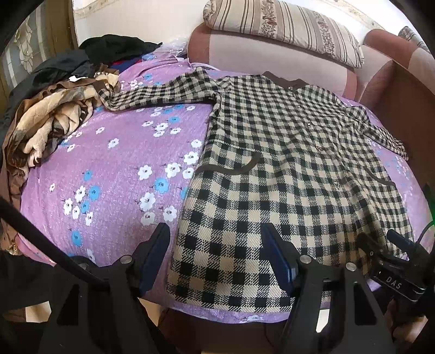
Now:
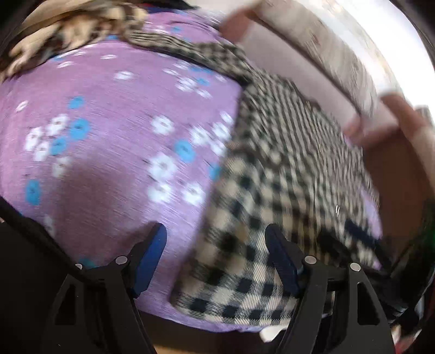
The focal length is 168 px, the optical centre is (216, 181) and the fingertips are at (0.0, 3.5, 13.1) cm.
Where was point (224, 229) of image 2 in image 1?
[188, 234]
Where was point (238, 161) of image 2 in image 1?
[197, 180]
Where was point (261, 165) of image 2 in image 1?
[222, 175]
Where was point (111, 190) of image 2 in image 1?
[120, 224]
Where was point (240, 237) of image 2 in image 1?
[202, 237]
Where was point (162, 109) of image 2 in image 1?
[144, 159]
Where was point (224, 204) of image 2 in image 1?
[187, 216]
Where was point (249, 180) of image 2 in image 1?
[207, 191]
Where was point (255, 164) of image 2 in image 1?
[213, 176]
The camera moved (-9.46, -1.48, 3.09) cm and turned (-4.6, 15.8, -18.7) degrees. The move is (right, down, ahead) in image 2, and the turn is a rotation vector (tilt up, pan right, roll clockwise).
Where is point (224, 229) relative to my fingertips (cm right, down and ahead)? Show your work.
In image 1: (188, 234)
Lens distortion: small
Corrected for the turn = (188, 234) rotated by (4.6, -15.8, 18.7) degrees = (123, 204)
Disparity in x = 123 − 224 = -101 px
Pixels from centre = 123 − 216 = -93 px
Depth = (focal length × move right − pixels from centre × move ahead) ÷ disparity = (168 × (-9.46) − (-93) × 3.09) ÷ (-101) = (-1589.28 − (-287.37)) ÷ (-101) = -1301.91 ÷ (-101) = 12.9 cm
Right of the camera = (x − centre x) × depth ÷ focal length = (224 − 216) × 12.9 ÷ 168 = 0.6 cm
Down from the camera = (y − centre y) × depth ÷ focal length = (229 − 181) × 12.9 ÷ 168 = 3.7 cm
Offset = (right, down, depth) − fingertips = (0.6, 3.7, 12.9) − (0.0, 3.5, 13.1) = (0.6, 0.2, -0.2) cm
Between the fingers? yes
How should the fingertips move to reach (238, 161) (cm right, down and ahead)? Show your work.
In image 1: (197, 180)
Lens distortion: small
Corrected for the turn = (197, 180) rotated by (4.6, -15.8, 18.7) degrees = (152, 152)
Disparity in x = 152 − 238 = -86 px
Pixels from centre = 152 − 216 = -64 px
Depth = (focal length × move right − pixels from centre × move ahead) ÷ disparity = (168 × (-9.46) − (-64) × 3.09) ÷ (-86) = (-1589.28 − (-197.76)) ÷ (-86) = -1391.52 ÷ (-86) = 16.2 cm
Right of the camera = (x − centre x) × depth ÷ focal length = (238 − 216) × 16.2 ÷ 168 = 2.1 cm
Down from the camera = (y − centre y) × depth ÷ focal length = (161 − 181) × 16.2 ÷ 168 = -1.9 cm
Offset = (right, down, depth) − fingertips = (2.1, -1.9, 16.2) − (0.0, 3.5, 13.1) = (2.1, -5.4, 3.1) cm
Between the fingers? no
